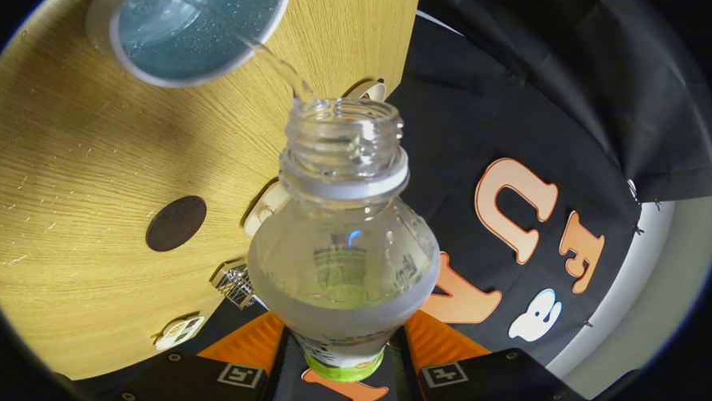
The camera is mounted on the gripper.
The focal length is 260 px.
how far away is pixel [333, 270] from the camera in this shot Pixel [333, 270] sits about 7.5 centimeters away.
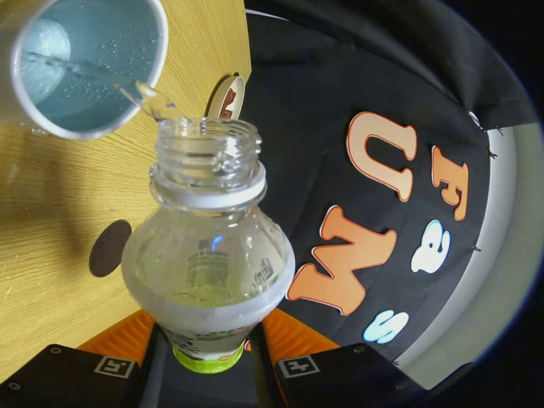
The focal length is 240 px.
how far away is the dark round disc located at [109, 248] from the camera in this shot The dark round disc located at [109, 248] sits about 26.8 centimeters away.
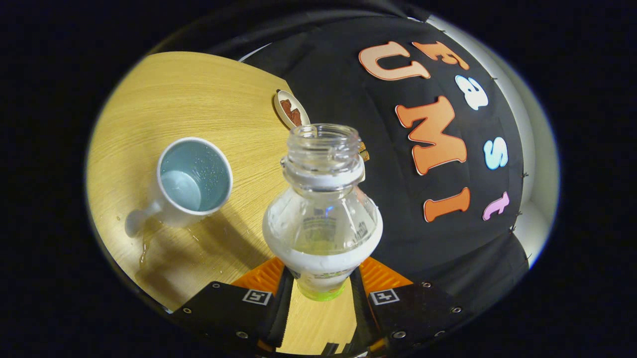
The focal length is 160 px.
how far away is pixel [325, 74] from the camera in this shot Pixel [325, 74] sits about 59.8 centimeters away.
